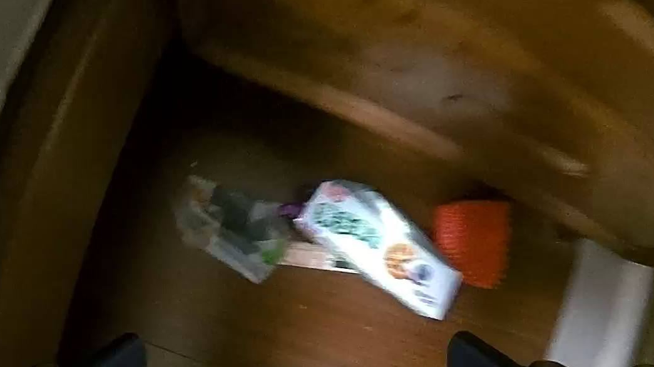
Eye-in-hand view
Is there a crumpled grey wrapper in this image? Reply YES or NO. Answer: YES
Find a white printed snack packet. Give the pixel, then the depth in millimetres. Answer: [378, 256], 435 mm
